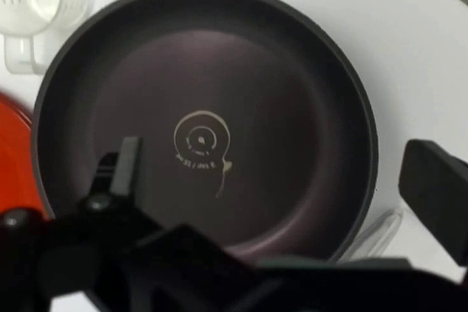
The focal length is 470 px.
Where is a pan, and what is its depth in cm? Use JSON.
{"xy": [201, 70], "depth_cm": 46.3}
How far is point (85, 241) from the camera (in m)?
0.109
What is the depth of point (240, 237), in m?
0.487
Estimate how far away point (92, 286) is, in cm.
11.4
